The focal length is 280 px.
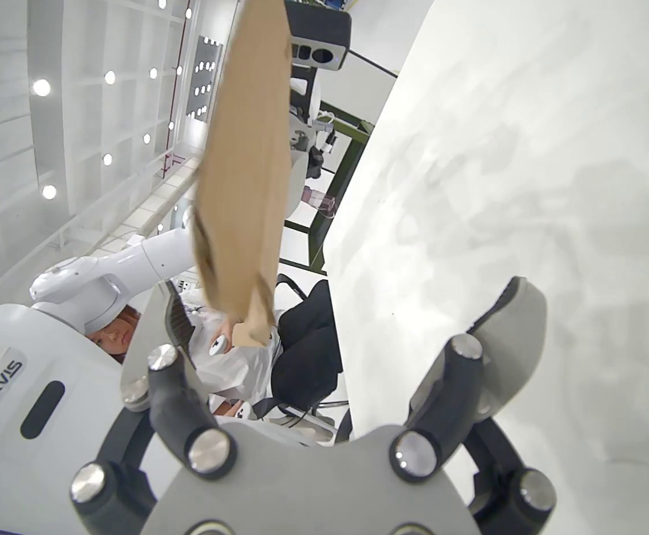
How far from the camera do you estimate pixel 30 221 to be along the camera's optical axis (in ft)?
12.520

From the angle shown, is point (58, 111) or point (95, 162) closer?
point (58, 111)

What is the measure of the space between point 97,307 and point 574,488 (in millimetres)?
676

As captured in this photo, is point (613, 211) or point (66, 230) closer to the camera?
point (613, 211)

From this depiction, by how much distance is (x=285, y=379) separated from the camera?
0.874 m

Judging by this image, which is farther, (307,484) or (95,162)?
(95,162)

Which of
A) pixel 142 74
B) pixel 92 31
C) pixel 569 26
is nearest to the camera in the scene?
pixel 569 26

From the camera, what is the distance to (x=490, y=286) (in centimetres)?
24.6

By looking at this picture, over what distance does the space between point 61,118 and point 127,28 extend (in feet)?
6.303

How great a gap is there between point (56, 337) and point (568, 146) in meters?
0.619

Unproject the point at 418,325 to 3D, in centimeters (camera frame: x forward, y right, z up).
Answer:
(33.3, 11.3, -6.9)

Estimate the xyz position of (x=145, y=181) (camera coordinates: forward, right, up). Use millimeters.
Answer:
(5906, -4026, 1936)

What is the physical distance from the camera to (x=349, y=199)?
66.4cm

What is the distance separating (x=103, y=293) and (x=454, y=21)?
759 millimetres

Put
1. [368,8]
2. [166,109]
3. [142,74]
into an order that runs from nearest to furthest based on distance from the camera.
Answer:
[368,8] → [142,74] → [166,109]

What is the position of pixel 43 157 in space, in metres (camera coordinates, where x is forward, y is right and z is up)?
(3.812, -4.334, 1.685)

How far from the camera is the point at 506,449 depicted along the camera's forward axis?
0.241 feet

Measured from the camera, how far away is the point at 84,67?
3687 millimetres

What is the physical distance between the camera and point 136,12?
4.068 metres

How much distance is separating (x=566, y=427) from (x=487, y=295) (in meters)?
0.115

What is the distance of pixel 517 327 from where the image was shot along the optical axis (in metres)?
0.079

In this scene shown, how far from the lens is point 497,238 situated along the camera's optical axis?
0.818 feet

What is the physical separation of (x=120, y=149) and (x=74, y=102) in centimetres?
133.4
